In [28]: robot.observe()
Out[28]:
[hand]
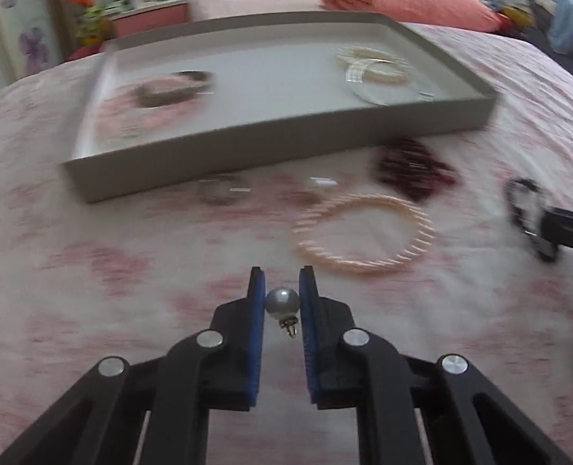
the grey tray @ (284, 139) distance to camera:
0.179 m
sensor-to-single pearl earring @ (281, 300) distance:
0.118 m
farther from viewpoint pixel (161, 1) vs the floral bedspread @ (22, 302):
Pixel (161, 1)
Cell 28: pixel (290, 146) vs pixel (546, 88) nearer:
Pixel (290, 146)
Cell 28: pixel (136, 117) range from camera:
0.206 m
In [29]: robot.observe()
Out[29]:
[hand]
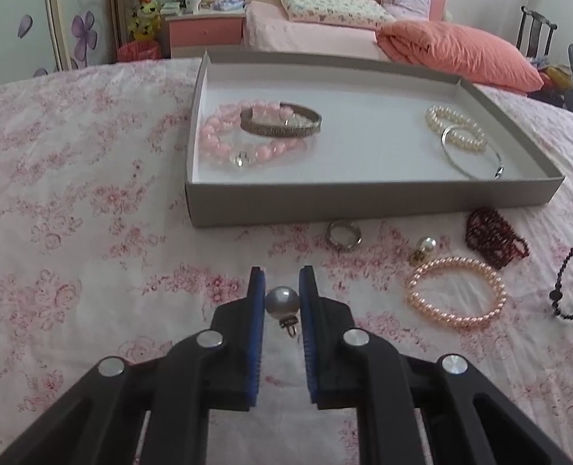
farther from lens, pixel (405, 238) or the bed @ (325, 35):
The bed @ (325, 35)
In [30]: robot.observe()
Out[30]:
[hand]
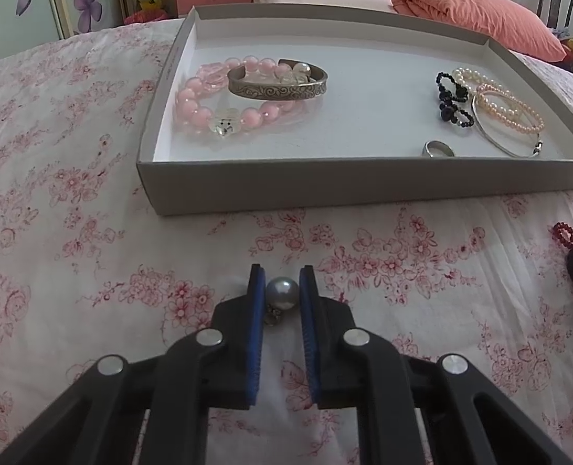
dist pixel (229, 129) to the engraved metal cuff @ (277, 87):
0.038 m
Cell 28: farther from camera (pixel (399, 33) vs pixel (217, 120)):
Pixel (399, 33)
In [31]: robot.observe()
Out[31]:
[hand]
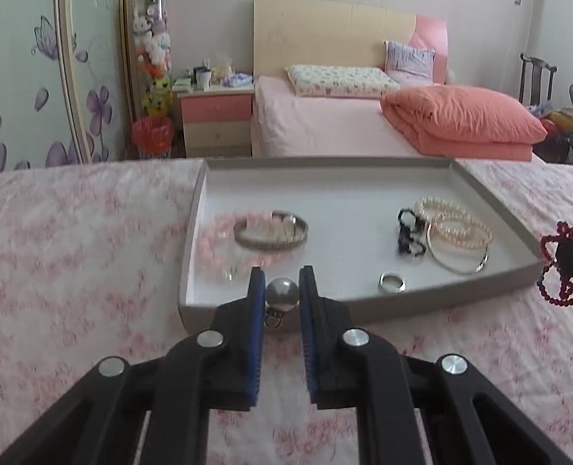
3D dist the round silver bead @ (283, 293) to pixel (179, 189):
0.278 m
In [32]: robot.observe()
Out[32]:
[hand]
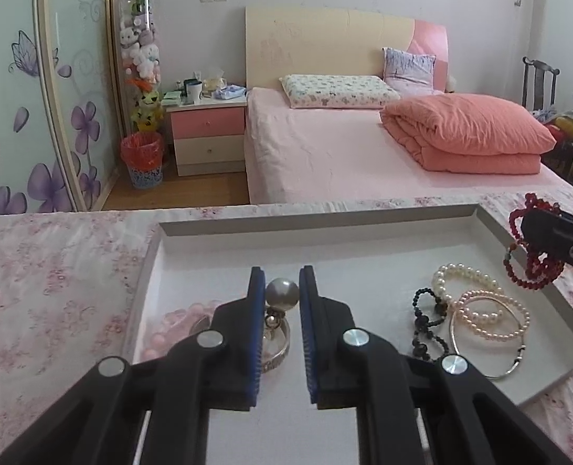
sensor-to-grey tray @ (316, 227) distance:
0.289 m
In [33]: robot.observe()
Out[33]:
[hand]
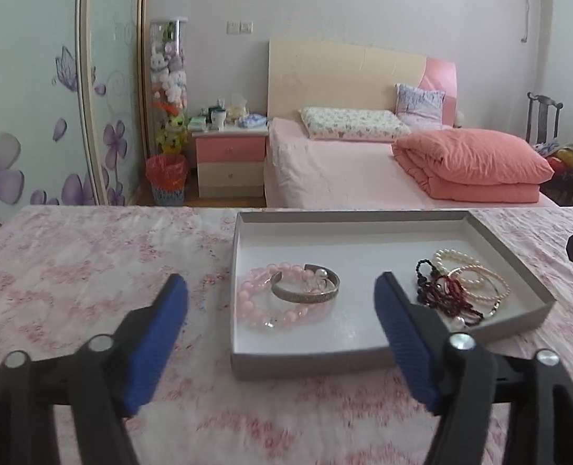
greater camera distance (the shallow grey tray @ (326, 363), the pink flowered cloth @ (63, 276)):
The pink flowered cloth
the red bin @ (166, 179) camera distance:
1.832 m
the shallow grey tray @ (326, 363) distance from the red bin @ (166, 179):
1.824 m
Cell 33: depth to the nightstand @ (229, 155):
1.929 m
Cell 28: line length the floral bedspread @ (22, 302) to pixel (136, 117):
0.151 m
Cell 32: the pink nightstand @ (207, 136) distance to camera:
1.777 m
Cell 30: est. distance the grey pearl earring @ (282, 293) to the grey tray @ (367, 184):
0.061 m
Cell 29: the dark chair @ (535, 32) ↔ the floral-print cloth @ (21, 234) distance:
3.052 m
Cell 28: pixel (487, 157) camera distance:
0.208 m
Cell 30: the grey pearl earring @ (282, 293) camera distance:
0.121 m
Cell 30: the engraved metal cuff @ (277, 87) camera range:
0.174 m
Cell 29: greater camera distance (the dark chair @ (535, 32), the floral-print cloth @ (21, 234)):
The dark chair
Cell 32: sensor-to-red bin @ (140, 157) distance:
1.658 m
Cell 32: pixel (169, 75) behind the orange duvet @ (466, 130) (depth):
0.822 m
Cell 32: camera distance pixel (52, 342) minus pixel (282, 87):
-1.728 m
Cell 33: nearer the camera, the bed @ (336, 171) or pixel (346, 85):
The bed @ (336, 171)
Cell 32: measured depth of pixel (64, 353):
0.186 m
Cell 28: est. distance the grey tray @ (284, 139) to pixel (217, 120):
0.069 m
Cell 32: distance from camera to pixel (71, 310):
0.217 m
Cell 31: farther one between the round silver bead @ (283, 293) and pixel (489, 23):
Pixel (489, 23)
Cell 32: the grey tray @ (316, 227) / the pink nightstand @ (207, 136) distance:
1.659 m
